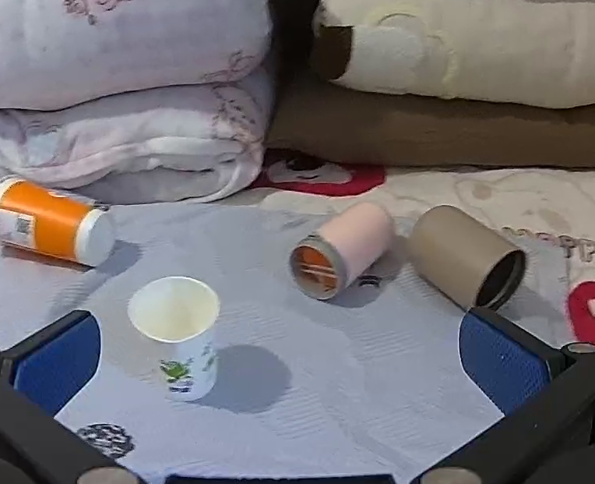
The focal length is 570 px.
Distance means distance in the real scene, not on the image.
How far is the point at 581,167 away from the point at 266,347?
551mm

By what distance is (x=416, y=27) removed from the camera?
2.208 ft

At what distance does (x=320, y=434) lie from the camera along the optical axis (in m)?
0.413

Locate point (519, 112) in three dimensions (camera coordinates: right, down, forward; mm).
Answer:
(307, -173, 745)

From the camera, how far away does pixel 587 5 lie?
26.29 inches

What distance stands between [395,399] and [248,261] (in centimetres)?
22.2

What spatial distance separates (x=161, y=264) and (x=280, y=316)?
146 mm

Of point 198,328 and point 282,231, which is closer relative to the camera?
point 198,328

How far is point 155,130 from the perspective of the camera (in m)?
0.651

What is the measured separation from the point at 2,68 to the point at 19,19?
0.065 m

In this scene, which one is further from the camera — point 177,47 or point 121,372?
point 177,47

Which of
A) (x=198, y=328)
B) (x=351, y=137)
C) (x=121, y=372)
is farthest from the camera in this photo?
(x=351, y=137)

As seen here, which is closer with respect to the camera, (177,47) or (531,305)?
(531,305)

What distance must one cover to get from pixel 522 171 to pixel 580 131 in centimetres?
10.3

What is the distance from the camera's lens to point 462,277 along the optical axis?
1.640 feet

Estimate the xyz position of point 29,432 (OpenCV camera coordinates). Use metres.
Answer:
(-0.035, 0.026, 0.067)

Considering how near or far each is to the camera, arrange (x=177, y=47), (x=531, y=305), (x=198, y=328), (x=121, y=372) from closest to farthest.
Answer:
(x=198, y=328), (x=121, y=372), (x=531, y=305), (x=177, y=47)

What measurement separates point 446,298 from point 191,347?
0.848 feet

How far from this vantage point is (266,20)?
646mm

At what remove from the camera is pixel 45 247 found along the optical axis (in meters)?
0.556

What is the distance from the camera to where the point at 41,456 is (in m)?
0.063

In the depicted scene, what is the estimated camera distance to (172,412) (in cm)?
42.7

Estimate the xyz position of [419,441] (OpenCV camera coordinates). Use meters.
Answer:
(0.090, 0.148, 0.404)
